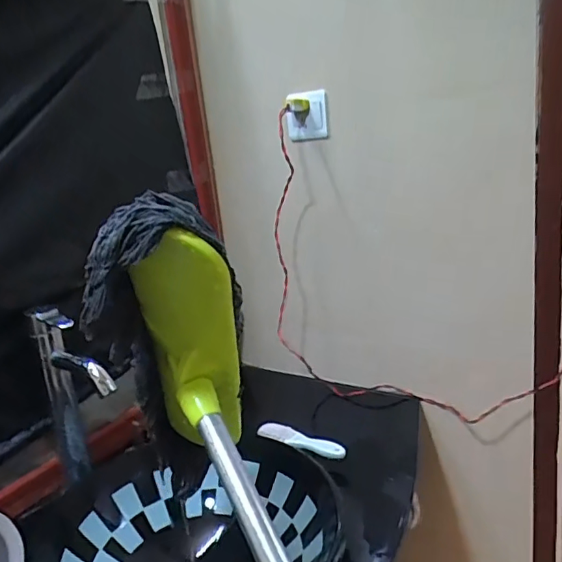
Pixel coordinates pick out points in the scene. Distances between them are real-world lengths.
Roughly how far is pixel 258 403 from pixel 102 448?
1.469ft

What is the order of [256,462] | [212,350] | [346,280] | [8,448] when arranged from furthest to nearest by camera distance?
[346,280] → [256,462] → [8,448] → [212,350]

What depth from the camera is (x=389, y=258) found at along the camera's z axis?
1.164 metres

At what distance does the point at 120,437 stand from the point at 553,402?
745 millimetres

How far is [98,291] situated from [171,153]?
25.05 inches

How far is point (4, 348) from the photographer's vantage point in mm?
814

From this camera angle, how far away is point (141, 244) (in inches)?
15.57

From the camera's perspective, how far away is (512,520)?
1.043 metres

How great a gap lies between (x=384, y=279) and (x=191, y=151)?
513 millimetres

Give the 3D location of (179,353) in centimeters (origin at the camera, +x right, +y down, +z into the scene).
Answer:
(-10.0, 7.1, 51.6)

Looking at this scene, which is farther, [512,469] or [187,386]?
[512,469]

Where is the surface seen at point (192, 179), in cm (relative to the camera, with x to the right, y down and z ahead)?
(-17.9, -20.4, 105.9)

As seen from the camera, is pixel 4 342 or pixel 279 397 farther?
pixel 279 397

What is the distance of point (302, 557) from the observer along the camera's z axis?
0.718m

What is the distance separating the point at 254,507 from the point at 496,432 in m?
0.675

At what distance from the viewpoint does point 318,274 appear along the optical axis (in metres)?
1.132

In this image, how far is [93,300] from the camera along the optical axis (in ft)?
1.400

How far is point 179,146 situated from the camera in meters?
1.009

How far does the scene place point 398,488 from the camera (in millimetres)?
797

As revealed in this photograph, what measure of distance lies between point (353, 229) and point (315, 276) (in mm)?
147

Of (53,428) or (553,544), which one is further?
(553,544)

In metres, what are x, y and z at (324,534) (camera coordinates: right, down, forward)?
(0.059, 0.339, 0.704)

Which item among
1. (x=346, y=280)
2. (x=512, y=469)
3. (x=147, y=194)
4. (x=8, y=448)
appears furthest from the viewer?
(x=346, y=280)
